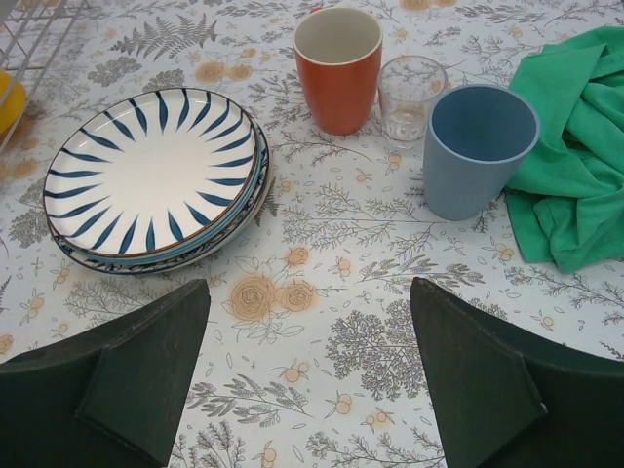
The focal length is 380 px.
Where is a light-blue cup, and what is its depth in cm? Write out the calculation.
Pixel: (484, 127)
Opposite edges: (427, 204), (509, 90)
Apparent size = sqrt((509 - 427)^2 + (204 - 90)^2) = 140 px
Actual size ≈ 11.3 cm
Distance = focal length * actual size / apparent size = 380 * 11.3 / 140 = 30.7 cm
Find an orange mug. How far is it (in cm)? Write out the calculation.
Pixel: (338, 38)
Opposite edges: (297, 68), (377, 73)
Apparent size = sqrt((377 - 297)^2 + (73 - 68)^2) = 80 px
Actual size ≈ 7.3 cm
Distance = focal length * actual size / apparent size = 380 * 7.3 / 80 = 34.7 cm
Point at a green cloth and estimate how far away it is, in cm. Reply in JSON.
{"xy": [566, 197], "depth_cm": 30.6}
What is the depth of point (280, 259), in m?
0.361
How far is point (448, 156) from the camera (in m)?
0.274
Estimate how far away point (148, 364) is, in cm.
9.5
